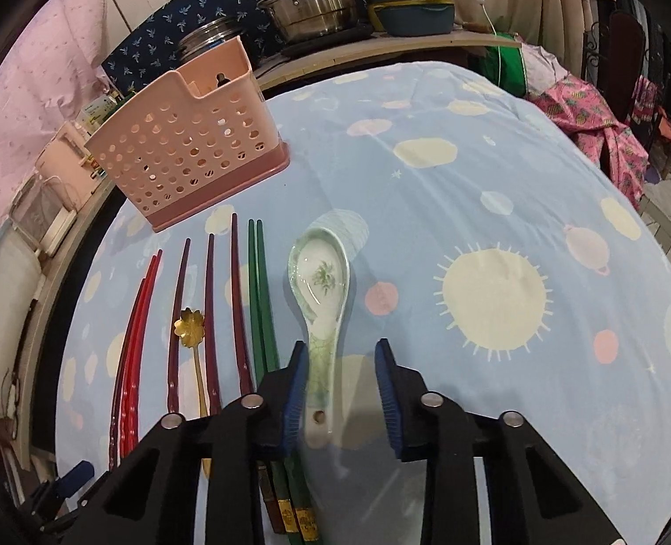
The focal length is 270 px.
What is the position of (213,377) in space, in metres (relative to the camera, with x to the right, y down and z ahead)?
(-0.075, 0.064, 0.147)

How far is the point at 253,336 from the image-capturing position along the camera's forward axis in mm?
155

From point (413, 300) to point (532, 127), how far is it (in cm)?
23.9

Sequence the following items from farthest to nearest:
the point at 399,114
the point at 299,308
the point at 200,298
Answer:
the point at 399,114, the point at 200,298, the point at 299,308

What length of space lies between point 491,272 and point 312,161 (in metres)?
0.19

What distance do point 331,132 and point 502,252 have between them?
0.723 feet

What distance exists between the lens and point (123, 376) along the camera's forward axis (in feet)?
0.56

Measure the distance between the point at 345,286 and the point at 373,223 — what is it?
5.3 centimetres

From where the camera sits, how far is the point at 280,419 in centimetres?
7.1

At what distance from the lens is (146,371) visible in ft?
0.55

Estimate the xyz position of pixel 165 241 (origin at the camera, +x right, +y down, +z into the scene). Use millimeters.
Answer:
(-185, -35, 255)

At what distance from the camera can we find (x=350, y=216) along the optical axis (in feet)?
0.61

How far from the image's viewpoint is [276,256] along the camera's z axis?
0.615ft

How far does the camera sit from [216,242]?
0.722ft

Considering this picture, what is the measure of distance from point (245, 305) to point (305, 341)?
5.3 cm

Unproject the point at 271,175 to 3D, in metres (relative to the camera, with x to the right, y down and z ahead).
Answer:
(-0.063, -0.096, 0.253)

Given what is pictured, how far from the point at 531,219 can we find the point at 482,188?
0.04m

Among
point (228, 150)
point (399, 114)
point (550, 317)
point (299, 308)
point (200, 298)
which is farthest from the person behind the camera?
point (399, 114)

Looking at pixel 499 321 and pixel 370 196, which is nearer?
pixel 499 321

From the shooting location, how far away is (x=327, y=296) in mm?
152

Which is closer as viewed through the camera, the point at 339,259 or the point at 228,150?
the point at 339,259

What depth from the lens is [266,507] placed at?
0.316ft

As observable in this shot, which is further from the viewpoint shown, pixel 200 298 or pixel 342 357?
pixel 200 298
